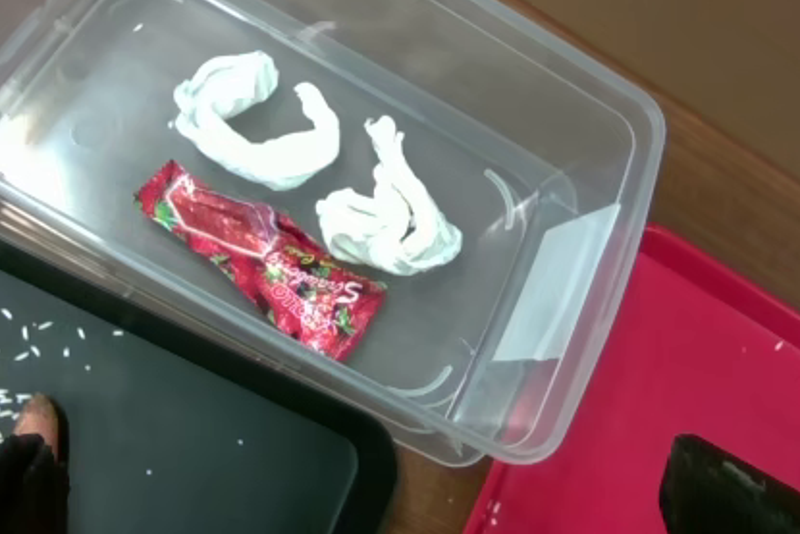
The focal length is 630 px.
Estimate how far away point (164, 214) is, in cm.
31.8
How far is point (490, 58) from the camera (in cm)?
32.0
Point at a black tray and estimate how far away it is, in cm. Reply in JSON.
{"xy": [236, 469], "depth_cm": 30.6}
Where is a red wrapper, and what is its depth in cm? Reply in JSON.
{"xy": [313, 295], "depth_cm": 32.2}
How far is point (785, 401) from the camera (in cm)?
38.6
